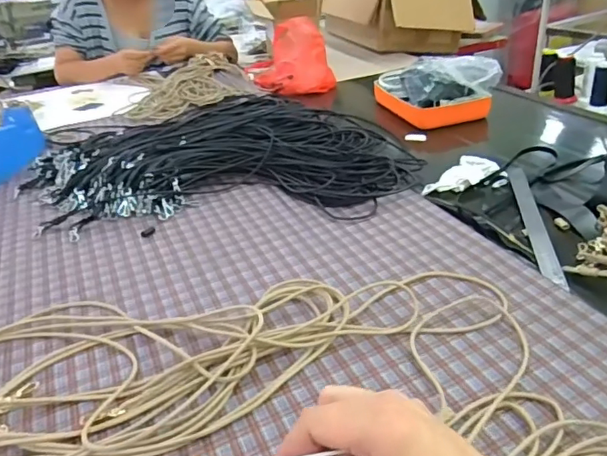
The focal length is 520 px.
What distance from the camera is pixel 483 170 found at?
882 mm

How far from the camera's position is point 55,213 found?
87.9 cm

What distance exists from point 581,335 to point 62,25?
5.683 feet

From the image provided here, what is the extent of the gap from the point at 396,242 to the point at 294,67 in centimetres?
87.9

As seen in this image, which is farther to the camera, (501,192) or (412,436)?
(501,192)

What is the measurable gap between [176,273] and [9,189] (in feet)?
1.588

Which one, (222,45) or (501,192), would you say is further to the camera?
(222,45)

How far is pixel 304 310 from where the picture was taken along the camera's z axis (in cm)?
58.9

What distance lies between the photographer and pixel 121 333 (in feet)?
1.950

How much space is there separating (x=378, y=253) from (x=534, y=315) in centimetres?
20.9

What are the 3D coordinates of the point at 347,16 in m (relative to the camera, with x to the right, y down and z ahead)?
(0.154, -0.733, 1.793)

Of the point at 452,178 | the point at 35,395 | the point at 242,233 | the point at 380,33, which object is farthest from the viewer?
the point at 380,33

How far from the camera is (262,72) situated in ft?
4.974

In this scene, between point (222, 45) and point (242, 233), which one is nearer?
point (242, 233)

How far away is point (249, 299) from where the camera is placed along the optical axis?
624mm

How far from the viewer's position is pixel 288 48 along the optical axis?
57.26 inches

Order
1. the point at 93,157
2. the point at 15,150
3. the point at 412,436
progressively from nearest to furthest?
the point at 412,436 → the point at 93,157 → the point at 15,150

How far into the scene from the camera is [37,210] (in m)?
0.896

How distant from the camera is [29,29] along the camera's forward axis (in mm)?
2368

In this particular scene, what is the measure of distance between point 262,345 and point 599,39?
136.6cm

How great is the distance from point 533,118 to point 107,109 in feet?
3.659

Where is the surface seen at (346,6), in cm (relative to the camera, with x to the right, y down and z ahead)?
(15.2, -77.2, 180.3)

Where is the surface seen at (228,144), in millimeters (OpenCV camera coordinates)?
(-134, -149, 932)
